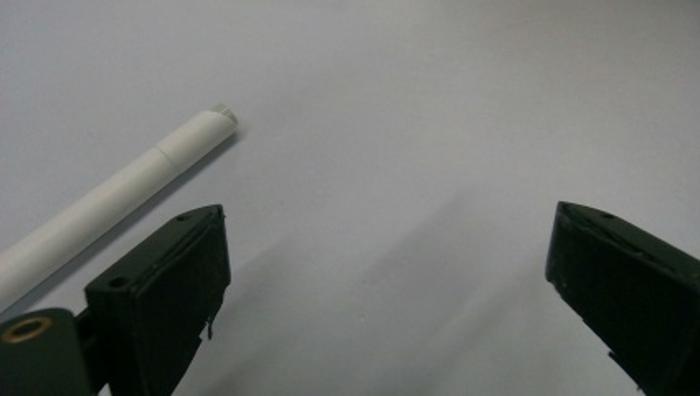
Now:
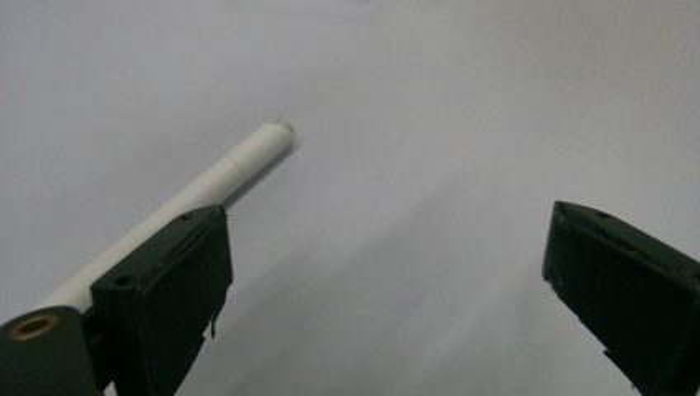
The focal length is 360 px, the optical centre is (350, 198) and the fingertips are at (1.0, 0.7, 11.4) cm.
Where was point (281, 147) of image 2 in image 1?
[221, 138]
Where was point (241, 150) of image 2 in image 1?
[173, 140]
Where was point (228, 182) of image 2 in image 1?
[157, 175]
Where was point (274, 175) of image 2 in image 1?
[214, 169]
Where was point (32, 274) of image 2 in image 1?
out of view
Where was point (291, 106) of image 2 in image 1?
[234, 93]
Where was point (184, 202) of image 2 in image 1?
[102, 196]
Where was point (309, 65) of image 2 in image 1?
[260, 50]
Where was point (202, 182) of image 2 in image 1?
[126, 174]
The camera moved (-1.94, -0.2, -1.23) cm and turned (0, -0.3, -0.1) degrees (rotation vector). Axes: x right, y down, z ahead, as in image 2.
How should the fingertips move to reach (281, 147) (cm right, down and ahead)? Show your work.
Same point in image 1: (221, 138)
Lens distortion: small
Corrected for the turn = (221, 138) rotated by (0, 0.3, 0.1) degrees = (223, 138)
Shift in x = 223 − 281 = -58 px
Pixels from centre = 223 − 350 = -127 px
Depth = (focal length × move right − pixels from centre × move ahead) ÷ shift = (360 × (-1.94) − (-127) × (-1.23)) ÷ (-58) = (-698.4 − 156.21) ÷ (-58) = -854.61 ÷ (-58) = 14.7 cm
Right of the camera = (x − centre x) × depth ÷ focal length = (281 − 350) × 14.7 ÷ 360 = -2.8 cm
Down from the camera = (y − centre y) × depth ÷ focal length = (147 − 198) × 14.7 ÷ 360 = -2.1 cm
Offset = (right, down, depth) − fingertips = (-2.8, -2.1, 14.7) − (1.0, 0.7, 11.4) = (-3.8, -2.8, 3.3) cm
Between the fingers? no
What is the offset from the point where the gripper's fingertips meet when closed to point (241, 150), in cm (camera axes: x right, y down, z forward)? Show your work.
Same point in image 1: (173, 140)
Lens distortion: small
Corrected for the turn = (173, 140) rotated by (0, 0.3, 0.1) degrees = (175, 140)
Shift in x = 175 − 241 = -66 px
Pixels from centre = 175 − 350 = -175 px
Depth = (focal length × move right − pixels from centre × move ahead) ÷ shift = (360 × (-1.94) − (-175) × (-1.23)) ÷ (-66) = (-698.4 − 215.25) ÷ (-66) = -913.65 ÷ (-66) = 13.8 cm
Right of the camera = (x − centre x) × depth ÷ focal length = (241 − 350) × 13.8 ÷ 360 = -4.2 cm
Down from the camera = (y − centre y) × depth ÷ focal length = (150 − 198) × 13.8 ÷ 360 = -1.8 cm
Offset = (right, down, depth) − fingertips = (-4.2, -1.8, 13.8) − (1.0, 0.7, 11.4) = (-5.2, -2.5, 2.4) cm
Between the fingers? no
